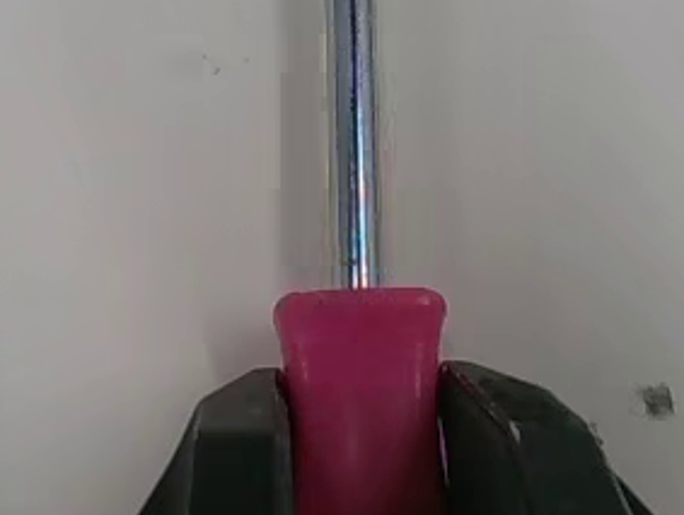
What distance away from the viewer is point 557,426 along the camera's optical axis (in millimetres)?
77

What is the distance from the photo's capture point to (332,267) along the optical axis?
10.5 centimetres

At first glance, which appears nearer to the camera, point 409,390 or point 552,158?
point 409,390

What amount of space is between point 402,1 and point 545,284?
0.039m

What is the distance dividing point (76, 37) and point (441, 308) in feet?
0.182

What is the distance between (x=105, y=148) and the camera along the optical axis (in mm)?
111

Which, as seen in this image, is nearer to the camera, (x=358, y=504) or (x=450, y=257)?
(x=358, y=504)

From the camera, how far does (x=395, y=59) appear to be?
117mm

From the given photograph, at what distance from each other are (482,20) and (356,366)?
5.2 centimetres

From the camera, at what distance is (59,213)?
109 mm

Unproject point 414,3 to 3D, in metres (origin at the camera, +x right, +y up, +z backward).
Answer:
(0.009, 0.031, -0.120)

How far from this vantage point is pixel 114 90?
0.113 m

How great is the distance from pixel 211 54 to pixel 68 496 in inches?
2.13

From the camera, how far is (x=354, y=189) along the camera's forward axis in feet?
0.349

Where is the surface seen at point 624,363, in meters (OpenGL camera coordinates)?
(0.032, -0.012, -0.112)

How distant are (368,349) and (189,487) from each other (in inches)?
1.00

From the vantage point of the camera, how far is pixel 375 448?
0.089 m

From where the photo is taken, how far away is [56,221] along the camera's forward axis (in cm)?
10.8

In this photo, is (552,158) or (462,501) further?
(552,158)

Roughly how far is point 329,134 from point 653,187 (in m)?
0.040

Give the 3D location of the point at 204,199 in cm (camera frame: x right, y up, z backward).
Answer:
(-1.6, 0.7, -11.1)
